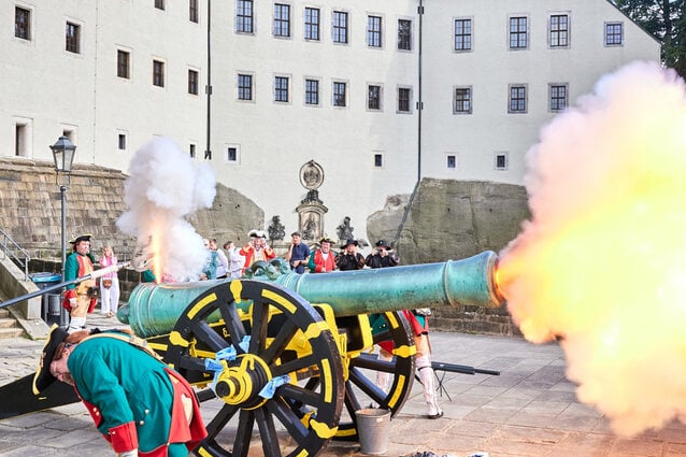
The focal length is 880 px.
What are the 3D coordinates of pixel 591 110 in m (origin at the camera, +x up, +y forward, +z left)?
(0.79, 6.03, -1.68)

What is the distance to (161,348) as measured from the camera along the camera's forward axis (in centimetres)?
709

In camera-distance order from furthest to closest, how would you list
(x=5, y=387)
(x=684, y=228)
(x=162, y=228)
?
(x=162, y=228) → (x=5, y=387) → (x=684, y=228)

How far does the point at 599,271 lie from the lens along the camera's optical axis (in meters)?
6.06

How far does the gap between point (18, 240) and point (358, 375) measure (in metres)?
20.3

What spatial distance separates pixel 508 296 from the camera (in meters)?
6.04

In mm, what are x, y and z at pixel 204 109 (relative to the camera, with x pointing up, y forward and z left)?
(4895, 36200, 5682)

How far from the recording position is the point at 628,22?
39.5 meters

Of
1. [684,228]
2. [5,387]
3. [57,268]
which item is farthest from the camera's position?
[57,268]

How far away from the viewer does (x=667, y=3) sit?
43048mm

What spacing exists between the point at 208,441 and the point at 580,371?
9.14 feet

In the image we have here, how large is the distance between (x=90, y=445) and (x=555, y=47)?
36.2 metres

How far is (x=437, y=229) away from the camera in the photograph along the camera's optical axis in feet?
131

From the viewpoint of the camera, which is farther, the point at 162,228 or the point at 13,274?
the point at 13,274

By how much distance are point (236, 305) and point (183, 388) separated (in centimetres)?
181

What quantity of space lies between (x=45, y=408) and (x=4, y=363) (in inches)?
206

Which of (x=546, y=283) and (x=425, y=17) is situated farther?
(x=425, y=17)

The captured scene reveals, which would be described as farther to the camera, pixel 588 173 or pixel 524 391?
pixel 524 391

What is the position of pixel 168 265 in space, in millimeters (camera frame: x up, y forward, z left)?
(-399, 9536, 1910)

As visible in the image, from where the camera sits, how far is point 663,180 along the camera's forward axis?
576 centimetres

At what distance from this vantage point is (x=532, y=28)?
40.3 meters

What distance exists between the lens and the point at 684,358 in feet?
19.7

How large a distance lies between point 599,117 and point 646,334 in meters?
1.50
